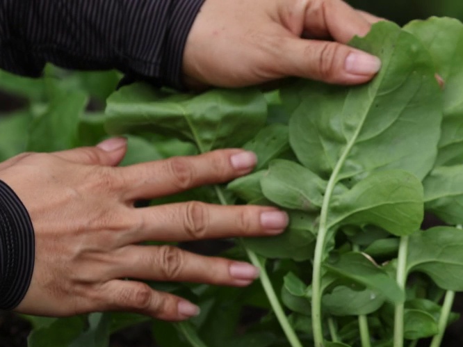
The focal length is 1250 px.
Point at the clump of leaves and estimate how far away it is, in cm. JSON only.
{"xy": [345, 221], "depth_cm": 71.3}
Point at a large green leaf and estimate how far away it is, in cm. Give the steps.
Location: (188, 115)
Endpoints: (106, 110), (264, 120)
Span in pixels = sqrt((264 - 106)^2 + (120 - 110)^2) = 158 px
Real span: about 9.3 cm
Depth = focal length * real span / span in pixels = 1250 * 9.3 / 158 = 73.6 cm
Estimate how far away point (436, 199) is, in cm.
72.4
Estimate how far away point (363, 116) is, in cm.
71.6
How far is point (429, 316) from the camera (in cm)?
70.7
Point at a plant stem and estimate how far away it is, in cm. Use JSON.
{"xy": [317, 291], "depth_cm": 70.3}
